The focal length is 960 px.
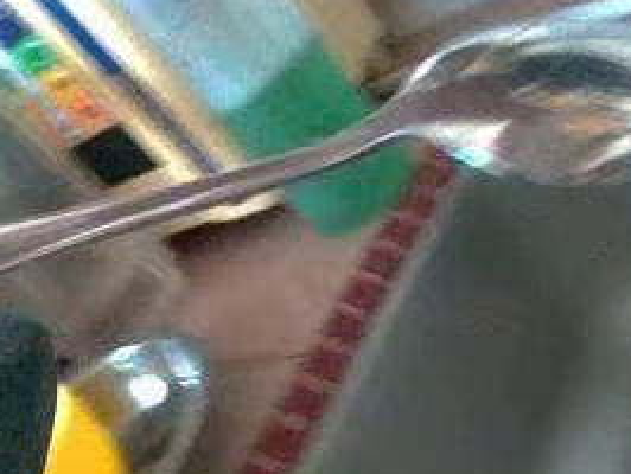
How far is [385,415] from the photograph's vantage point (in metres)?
0.386

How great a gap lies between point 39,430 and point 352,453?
0.941 feet

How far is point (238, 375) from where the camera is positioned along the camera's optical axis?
413 mm

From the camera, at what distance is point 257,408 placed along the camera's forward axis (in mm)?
384

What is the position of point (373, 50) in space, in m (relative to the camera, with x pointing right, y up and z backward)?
(0.033, 0.105, -0.550)

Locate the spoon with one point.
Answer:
[544, 110]

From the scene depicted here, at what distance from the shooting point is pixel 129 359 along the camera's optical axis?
417 millimetres

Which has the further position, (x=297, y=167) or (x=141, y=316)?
(x=141, y=316)

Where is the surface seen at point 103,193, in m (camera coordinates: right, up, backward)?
(-0.115, 0.023, -0.516)

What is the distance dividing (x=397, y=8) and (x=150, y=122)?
0.601ft

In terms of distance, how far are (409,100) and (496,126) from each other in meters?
0.018

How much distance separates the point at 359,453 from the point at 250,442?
4.3 centimetres

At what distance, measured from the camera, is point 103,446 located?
36.3cm

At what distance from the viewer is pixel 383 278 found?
0.408 meters

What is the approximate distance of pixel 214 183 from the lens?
172 mm

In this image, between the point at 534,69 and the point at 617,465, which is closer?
the point at 534,69

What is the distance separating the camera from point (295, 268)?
17.87 inches
